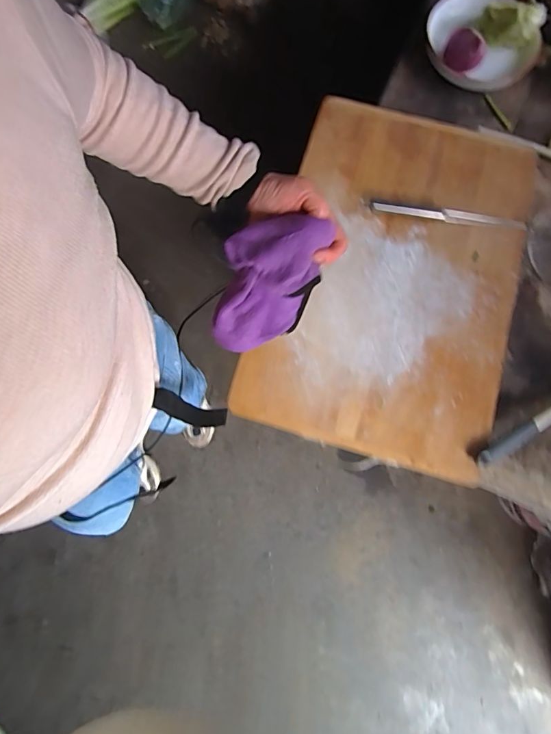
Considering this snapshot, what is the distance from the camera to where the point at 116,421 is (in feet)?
1.159

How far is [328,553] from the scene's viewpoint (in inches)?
48.87

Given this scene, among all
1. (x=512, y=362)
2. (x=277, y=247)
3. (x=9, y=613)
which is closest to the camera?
(x=277, y=247)

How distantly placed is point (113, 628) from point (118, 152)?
1.271 metres

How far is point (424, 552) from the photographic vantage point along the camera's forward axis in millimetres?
1259

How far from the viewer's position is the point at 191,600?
4.059ft

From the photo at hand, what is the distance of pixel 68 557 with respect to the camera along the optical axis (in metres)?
1.227

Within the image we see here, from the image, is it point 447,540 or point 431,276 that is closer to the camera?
point 431,276

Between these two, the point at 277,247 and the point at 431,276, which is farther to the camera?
the point at 431,276

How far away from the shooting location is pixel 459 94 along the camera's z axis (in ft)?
2.427

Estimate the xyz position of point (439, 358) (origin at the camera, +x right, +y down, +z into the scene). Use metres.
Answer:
(0.252, -0.015, 0.631)

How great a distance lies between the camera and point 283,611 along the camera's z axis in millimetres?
1224

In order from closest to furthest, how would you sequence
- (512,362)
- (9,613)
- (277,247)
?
(277,247)
(512,362)
(9,613)

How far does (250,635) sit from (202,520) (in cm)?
33.4

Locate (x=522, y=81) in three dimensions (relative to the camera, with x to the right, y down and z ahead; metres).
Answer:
(0.471, -0.545, 0.752)

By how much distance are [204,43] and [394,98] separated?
1.313m

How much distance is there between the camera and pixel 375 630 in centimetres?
120.2

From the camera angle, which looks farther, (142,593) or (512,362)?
(142,593)

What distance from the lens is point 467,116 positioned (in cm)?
72.6

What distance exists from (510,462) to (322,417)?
0.290 metres

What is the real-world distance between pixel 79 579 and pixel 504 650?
3.985 ft

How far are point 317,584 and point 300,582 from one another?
49 mm

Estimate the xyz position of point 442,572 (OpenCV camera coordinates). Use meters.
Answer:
(0.490, 0.597, 1.249)
